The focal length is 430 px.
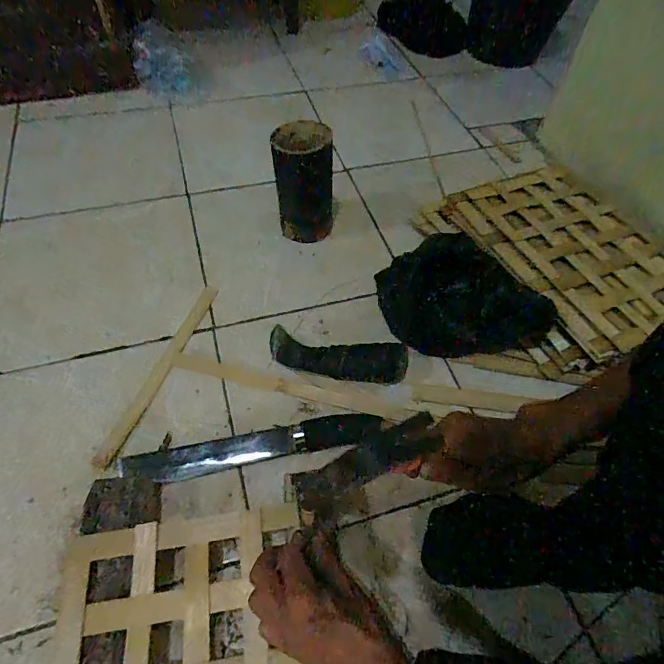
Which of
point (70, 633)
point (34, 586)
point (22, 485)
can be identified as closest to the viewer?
point (70, 633)

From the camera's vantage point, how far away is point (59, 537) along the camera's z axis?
0.45 metres

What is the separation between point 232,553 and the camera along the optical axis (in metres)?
0.41

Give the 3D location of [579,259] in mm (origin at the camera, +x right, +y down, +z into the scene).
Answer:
(372, -109, 648)

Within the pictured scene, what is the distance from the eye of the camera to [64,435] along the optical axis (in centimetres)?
51.3

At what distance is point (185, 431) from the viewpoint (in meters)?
0.52

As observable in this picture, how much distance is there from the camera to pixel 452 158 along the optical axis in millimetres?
842

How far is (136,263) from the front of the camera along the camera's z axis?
65.8 cm

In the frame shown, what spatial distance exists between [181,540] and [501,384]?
0.43 m

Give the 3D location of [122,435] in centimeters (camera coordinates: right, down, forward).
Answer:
(-25.1, 12.4, 51.7)

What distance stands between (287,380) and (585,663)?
40.5cm

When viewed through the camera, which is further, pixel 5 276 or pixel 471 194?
pixel 471 194

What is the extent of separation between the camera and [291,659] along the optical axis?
1.193 feet

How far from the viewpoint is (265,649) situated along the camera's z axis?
14.41 inches

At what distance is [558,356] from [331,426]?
322 mm

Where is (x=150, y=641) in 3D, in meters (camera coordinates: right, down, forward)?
(-0.154, 0.263, 0.366)

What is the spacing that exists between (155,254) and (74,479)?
0.34 meters

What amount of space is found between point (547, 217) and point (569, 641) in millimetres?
579

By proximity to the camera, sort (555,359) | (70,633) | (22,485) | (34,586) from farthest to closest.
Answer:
(555,359) > (22,485) > (34,586) > (70,633)

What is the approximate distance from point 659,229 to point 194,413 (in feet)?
2.47

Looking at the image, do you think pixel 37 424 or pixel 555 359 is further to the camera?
pixel 555 359

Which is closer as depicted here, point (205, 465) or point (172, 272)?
point (205, 465)

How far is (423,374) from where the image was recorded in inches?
22.42
